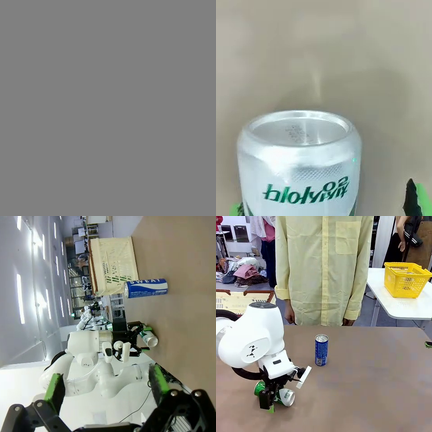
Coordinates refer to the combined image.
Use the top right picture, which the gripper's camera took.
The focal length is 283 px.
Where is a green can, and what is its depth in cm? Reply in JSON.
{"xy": [296, 203], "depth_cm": 9.6}
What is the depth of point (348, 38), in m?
0.13
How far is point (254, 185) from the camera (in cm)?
9.9
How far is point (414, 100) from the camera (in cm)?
14.4
